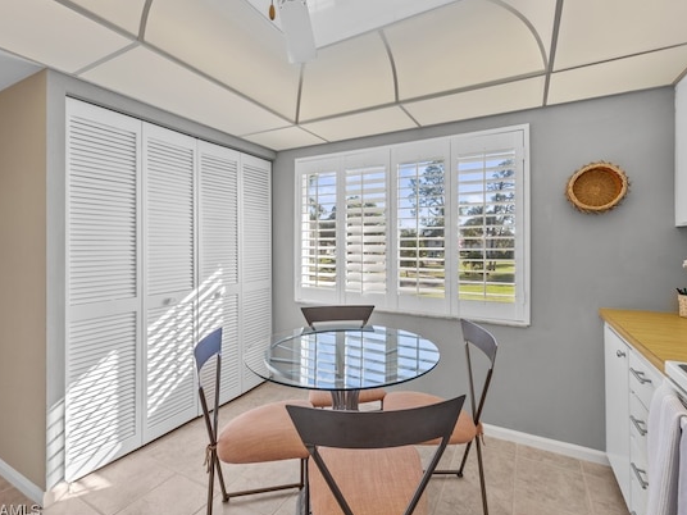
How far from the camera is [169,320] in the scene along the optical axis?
8.37 ft

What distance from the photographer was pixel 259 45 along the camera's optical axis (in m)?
1.77

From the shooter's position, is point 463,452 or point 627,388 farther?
point 463,452

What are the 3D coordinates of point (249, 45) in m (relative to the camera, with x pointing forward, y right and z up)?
(1.76, -0.51, 1.16)

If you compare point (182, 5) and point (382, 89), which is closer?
point (182, 5)

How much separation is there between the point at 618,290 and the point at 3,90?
4164 mm

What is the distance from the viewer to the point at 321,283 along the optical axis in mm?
3235

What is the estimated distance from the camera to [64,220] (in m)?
1.98

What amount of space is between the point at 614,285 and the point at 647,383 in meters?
0.92

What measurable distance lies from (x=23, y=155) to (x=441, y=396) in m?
3.29

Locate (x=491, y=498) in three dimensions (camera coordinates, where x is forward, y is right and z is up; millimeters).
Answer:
(1813, 863, -1398)

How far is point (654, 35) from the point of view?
1.42 meters

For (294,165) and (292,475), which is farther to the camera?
(294,165)

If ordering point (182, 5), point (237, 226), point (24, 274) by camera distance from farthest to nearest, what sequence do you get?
point (237, 226) → point (24, 274) → point (182, 5)

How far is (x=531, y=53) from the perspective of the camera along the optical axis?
1.65m

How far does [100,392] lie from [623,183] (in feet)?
11.8

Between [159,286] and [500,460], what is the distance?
274 centimetres

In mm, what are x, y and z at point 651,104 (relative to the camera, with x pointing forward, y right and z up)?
(1882, 1957, 971)

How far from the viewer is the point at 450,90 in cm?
203

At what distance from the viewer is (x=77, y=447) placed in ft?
6.74

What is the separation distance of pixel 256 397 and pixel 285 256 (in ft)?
4.67

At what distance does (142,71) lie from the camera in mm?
1902

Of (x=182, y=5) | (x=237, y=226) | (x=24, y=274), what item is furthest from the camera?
(x=237, y=226)
